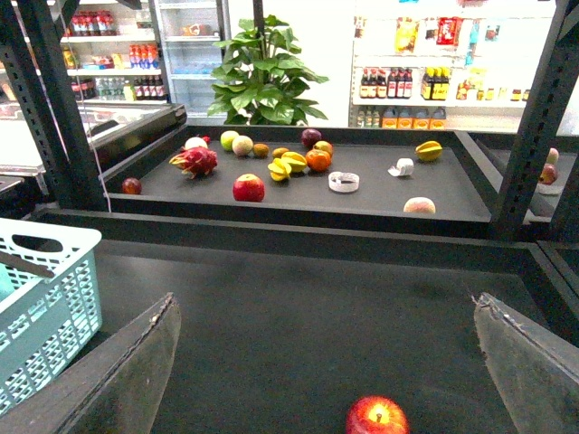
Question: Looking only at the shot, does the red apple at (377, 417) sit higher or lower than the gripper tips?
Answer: The red apple at (377, 417) is lower in the shot.

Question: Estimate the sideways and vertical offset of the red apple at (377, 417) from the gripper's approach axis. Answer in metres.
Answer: In the gripper's own frame, pointing the fingers straight at the red apple at (377, 417) calls for a shift of 0.103 metres to the right and 0.373 metres down.

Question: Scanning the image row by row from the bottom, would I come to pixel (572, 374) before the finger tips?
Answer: Yes.

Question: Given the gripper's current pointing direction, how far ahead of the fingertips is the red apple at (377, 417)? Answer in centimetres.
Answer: The fingertips would draw level with the red apple at (377, 417) after a forward move of 19.3 centimetres.

